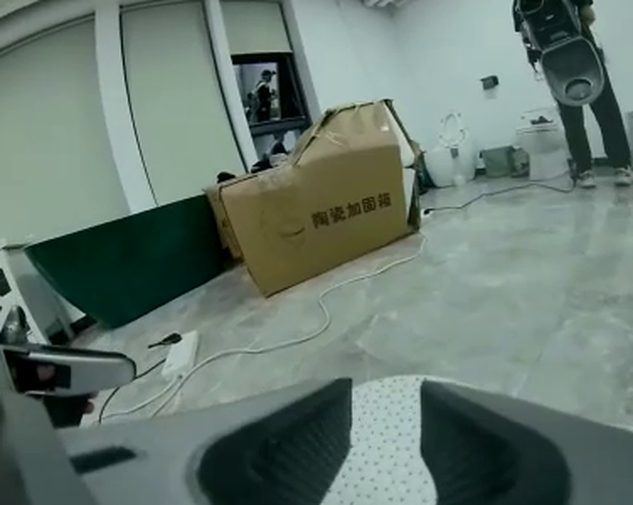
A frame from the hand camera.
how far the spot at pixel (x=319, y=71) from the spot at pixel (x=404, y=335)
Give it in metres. 2.714 m
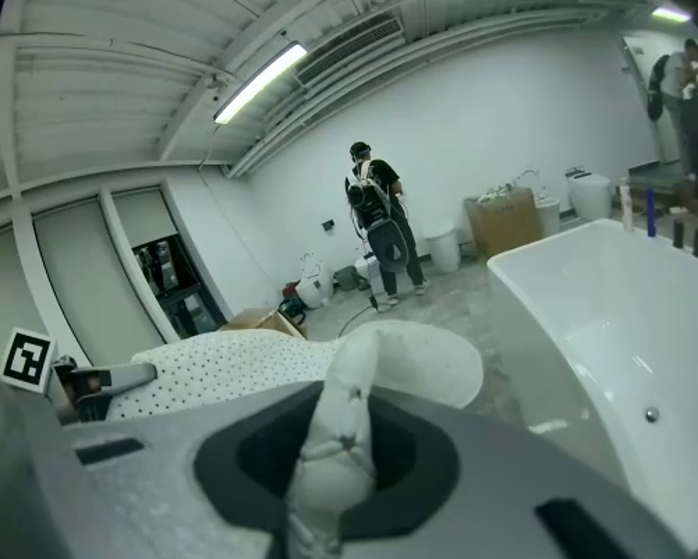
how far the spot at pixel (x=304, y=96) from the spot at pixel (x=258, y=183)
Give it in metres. 1.641 m
